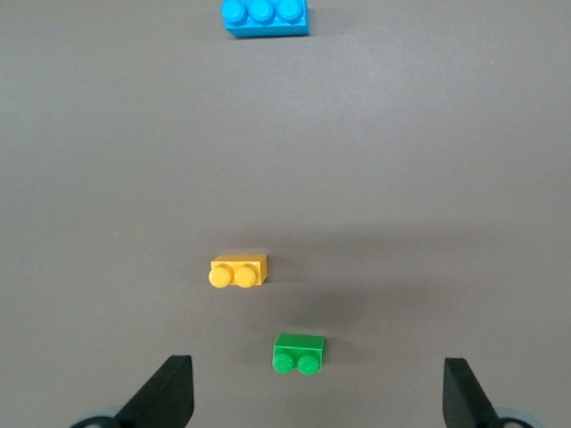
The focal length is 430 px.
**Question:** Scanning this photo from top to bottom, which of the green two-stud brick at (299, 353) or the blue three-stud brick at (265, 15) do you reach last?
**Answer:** The green two-stud brick.

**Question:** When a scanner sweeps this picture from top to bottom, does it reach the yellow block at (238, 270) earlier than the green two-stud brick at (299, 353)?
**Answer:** Yes.

